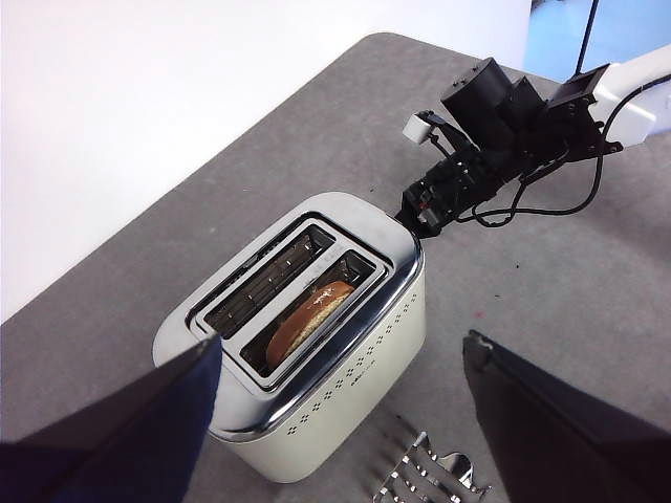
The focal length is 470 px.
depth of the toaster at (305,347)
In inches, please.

15.5 inches

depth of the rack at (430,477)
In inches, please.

19.2 inches

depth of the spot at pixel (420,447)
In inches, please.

19.9 inches

